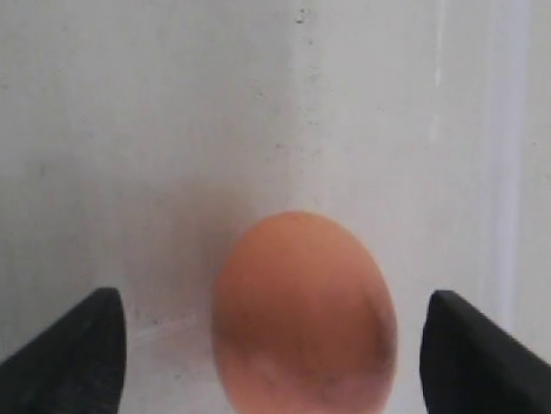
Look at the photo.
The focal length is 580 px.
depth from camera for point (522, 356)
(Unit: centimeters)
Around 9.3 cm.
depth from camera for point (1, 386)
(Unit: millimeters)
It's roughly 81 mm from the lens.
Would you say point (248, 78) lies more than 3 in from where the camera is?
yes
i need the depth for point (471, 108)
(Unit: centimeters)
It's roughly 20.0 cm from the lens.
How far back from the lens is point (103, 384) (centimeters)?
Approximately 10.7 cm.
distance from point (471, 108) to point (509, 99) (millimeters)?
Looks like 22 mm.
